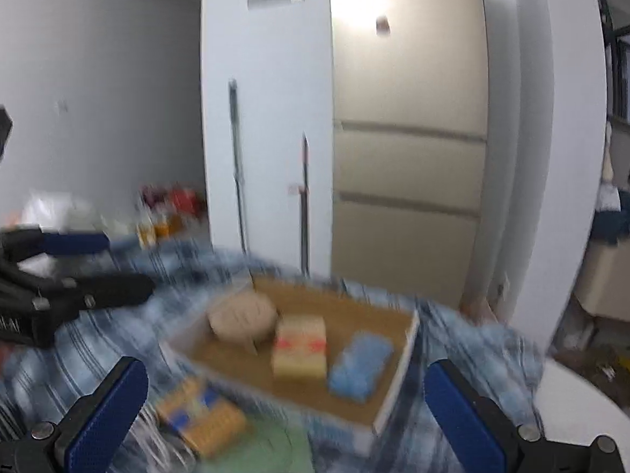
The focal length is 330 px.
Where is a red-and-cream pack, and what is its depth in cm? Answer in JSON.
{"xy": [299, 345], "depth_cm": 35.9}
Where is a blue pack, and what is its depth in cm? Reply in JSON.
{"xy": [359, 366], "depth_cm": 32.0}
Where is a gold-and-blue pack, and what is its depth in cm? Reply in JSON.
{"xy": [201, 414], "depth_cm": 26.5}
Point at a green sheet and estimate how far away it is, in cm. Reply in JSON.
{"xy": [269, 451], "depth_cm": 25.6}
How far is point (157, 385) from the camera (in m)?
0.330
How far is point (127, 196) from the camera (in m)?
2.902
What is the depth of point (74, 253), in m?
0.224
